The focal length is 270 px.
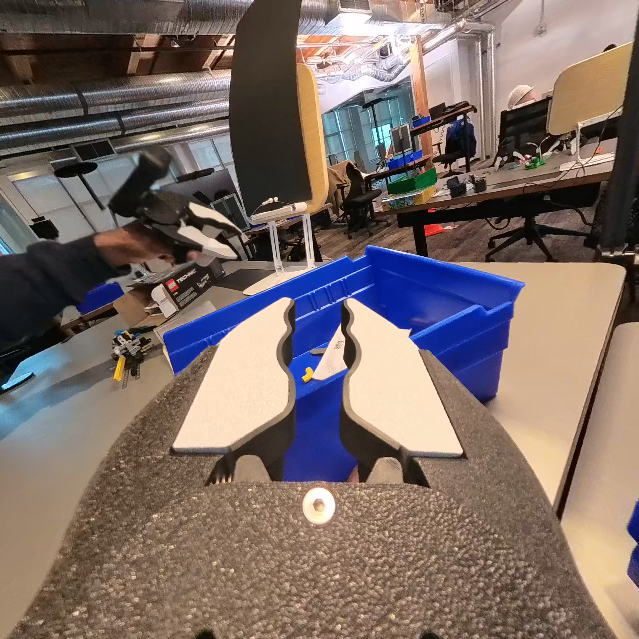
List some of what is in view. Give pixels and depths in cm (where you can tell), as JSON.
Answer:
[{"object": "black product box", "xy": [186, 283], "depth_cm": 79.5}, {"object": "blue bin", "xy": [449, 311]}, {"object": "torn white bag scrap", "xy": [331, 359], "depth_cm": 31.0}]

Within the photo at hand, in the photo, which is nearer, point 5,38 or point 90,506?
point 90,506

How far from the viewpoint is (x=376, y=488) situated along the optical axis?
5.3 cm

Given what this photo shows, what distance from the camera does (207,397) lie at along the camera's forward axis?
0.07 meters

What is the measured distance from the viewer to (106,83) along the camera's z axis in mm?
3750

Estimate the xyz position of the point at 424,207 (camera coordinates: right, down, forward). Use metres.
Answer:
(0.604, -0.642, 1.536)

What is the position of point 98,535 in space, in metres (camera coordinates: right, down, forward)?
(-0.040, 0.039, 0.048)

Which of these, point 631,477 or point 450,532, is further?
point 631,477

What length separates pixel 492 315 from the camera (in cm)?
17.4

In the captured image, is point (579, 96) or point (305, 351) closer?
point (305, 351)

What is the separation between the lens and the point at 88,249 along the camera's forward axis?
1.413ft

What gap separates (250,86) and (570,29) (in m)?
7.68

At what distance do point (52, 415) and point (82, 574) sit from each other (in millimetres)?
601

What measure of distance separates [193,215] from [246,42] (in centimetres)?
47.1

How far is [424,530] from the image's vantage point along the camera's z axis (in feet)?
0.15

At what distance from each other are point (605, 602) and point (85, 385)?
0.72 m

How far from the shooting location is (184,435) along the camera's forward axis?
6.5 centimetres

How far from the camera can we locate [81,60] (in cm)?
346.7
